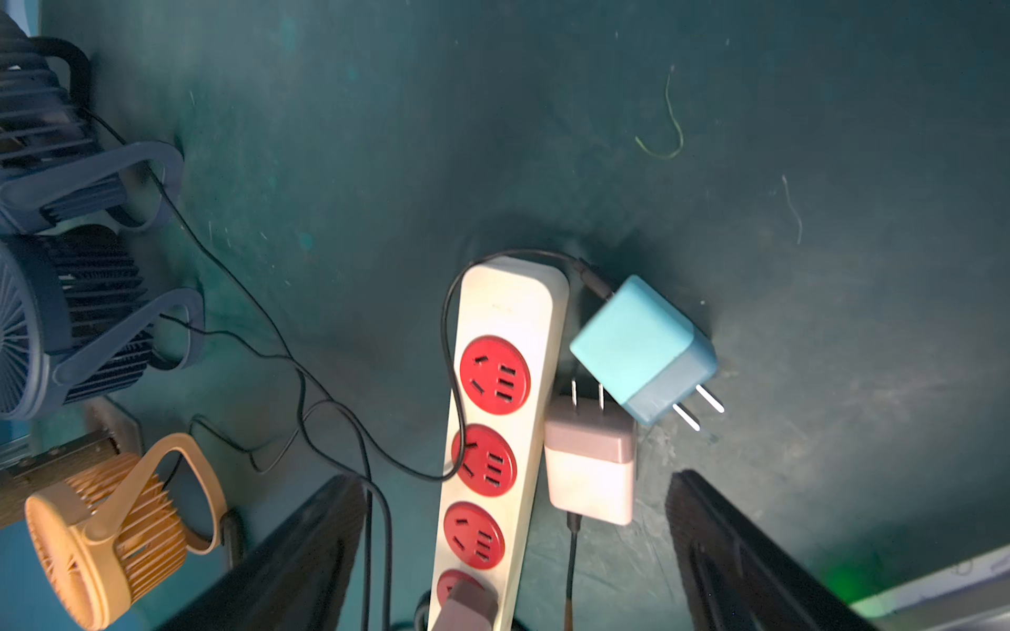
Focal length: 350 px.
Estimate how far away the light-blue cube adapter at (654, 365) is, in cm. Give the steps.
Real size ≈ 4.2 cm
Opposite edges: (620, 404), (693, 324)
Size in pixels = √((693 − 620)² + (404 − 324)²) = 108 px
Distance from the camera = focal length × real size / size in pixels = 350 × 4.2 / 108 = 13.6 cm
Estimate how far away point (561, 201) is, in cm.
17.0
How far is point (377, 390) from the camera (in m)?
0.25
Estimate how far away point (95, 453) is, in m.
0.43
